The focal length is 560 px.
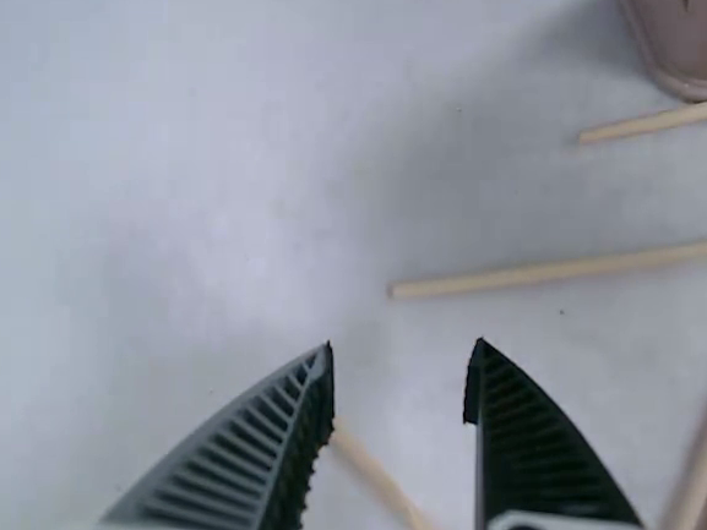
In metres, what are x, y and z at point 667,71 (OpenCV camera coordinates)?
(0.098, -0.060, 0.174)

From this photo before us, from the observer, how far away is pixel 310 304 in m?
0.179

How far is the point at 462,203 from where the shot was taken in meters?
0.178

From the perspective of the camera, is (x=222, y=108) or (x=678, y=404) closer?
(x=678, y=404)

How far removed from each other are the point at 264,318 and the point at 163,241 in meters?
0.047

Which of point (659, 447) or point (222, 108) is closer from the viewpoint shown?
point (659, 447)

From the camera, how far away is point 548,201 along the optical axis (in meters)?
0.173

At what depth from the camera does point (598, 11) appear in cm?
18.6

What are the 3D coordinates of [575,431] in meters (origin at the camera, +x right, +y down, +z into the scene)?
(0.039, 0.030, 0.100)

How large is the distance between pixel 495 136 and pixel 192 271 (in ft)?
0.362

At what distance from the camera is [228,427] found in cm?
10.3

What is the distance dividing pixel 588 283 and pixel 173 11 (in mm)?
184

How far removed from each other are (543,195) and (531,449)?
98 millimetres

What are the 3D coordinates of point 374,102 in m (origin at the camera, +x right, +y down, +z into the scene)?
(0.007, -0.057, 0.192)

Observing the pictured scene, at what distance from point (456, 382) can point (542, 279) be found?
40 millimetres

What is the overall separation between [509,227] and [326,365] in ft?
0.264

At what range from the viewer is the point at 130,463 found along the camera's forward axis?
17.8 centimetres

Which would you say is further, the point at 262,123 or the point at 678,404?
the point at 262,123

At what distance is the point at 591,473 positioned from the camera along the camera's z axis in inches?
3.57

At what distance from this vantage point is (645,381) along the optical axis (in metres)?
0.156

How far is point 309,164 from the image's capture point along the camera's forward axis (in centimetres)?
19.1
